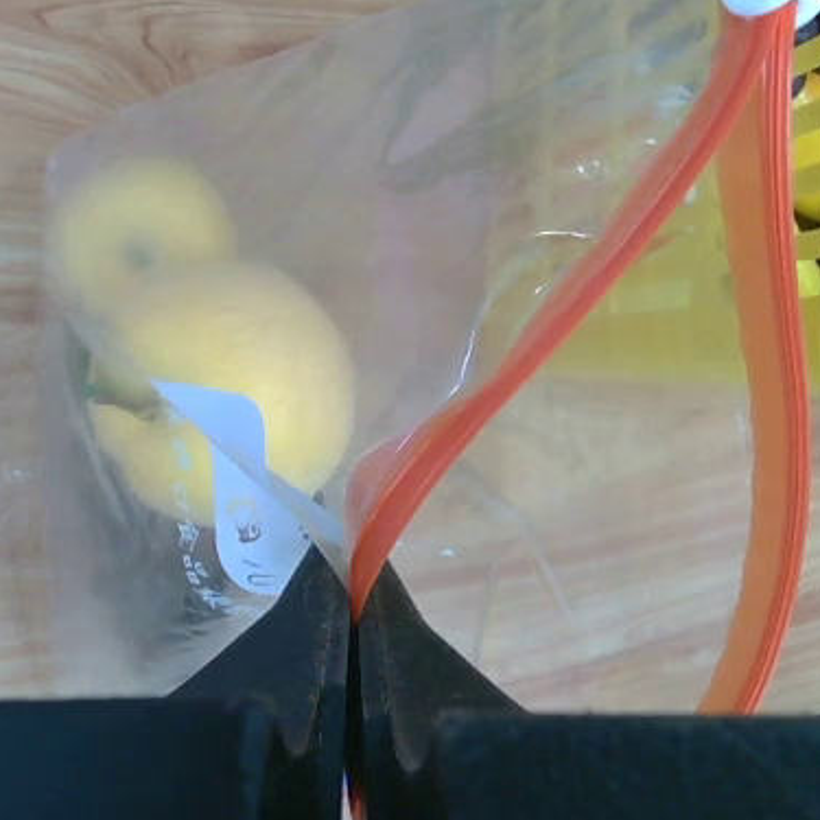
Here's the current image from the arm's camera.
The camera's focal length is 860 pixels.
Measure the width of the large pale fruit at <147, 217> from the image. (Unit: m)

0.045 m

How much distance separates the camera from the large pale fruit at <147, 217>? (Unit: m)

0.334 m

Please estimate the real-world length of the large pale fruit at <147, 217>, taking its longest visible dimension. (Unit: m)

0.071 m

